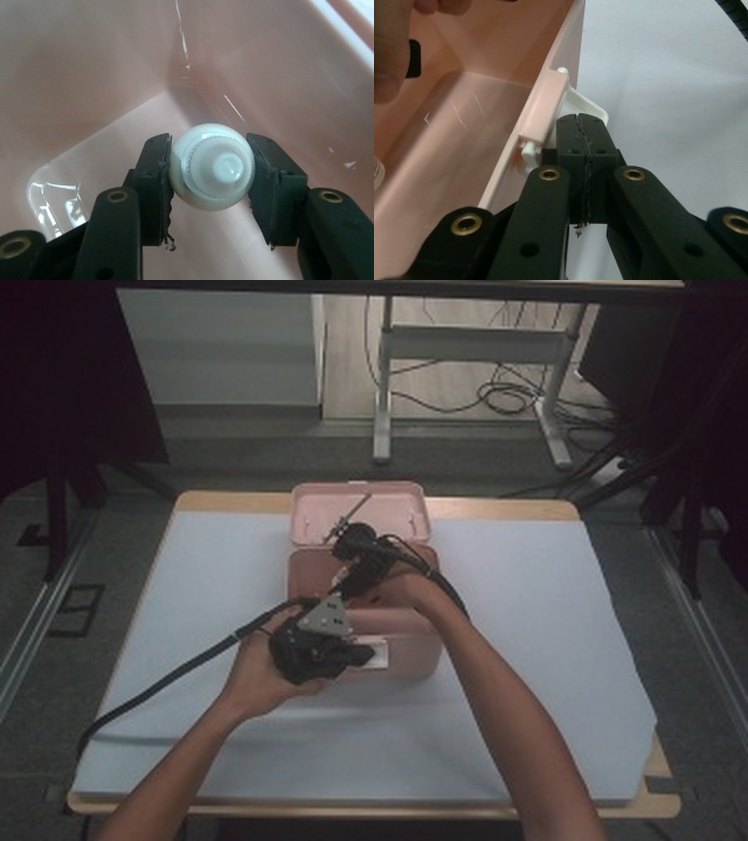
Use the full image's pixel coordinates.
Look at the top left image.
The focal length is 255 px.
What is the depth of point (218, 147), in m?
0.08
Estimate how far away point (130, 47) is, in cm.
12.4
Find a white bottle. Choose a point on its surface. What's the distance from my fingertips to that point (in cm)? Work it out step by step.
Where the fingertips would meet: pixel (206, 154), depth ≈ 11.2 cm
White bottle: pixel (212, 168), depth ≈ 8.1 cm
Forward = object depth - fingertip depth = 8.1 - 11.2 = -3.1 cm
Right of the fingertips ≈ -0.1 cm
Down from the fingertips ≈ 0.3 cm
Total distance = √(forward² + right² + down²) = √((-3.1)² + (-0.1)² + 0.3²) = 3.1 cm
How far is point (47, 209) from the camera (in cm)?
17.3
